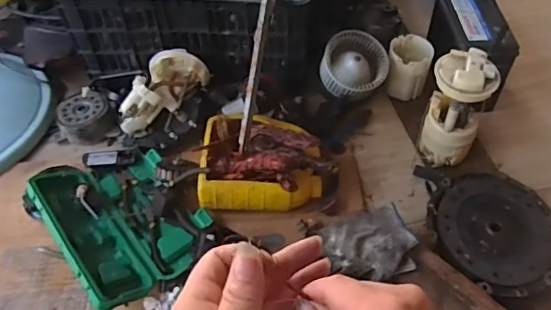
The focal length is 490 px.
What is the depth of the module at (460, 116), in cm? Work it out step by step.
Endpoints: (479, 48), (426, 163)
Actual size ≈ 25.4 cm
Size in pixels = √((479 - 426)² + (163 - 48)²) = 127 px
Distance from the camera = focal length · actual size / size in pixels = 490 · 25.4 / 127 = 98.0 cm
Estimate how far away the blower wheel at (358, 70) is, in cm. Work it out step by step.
Endpoints: (351, 29), (351, 102)
Actual size ≈ 16.2 cm
Size in pixels = 102 - 29 = 73 px
Distance from the camera = focal length · actual size / size in pixels = 490 · 16.2 / 73 = 108.7 cm
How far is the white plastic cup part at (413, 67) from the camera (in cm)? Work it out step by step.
Endpoints: (409, 33), (409, 100)
Actual size ≈ 15.7 cm
Size in pixels = 100 - 33 = 67 px
Distance from the camera = focal length · actual size / size in pixels = 490 · 15.7 / 67 = 114.8 cm
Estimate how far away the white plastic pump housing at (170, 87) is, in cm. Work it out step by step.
Endpoints: (120, 129), (200, 59)
Actual size ≈ 21.2 cm
Size in pixels = √((200 - 120)² + (129 - 59)²) = 106 px
Distance from the camera = focal length · actual size / size in pixels = 490 · 21.2 / 106 = 98.0 cm
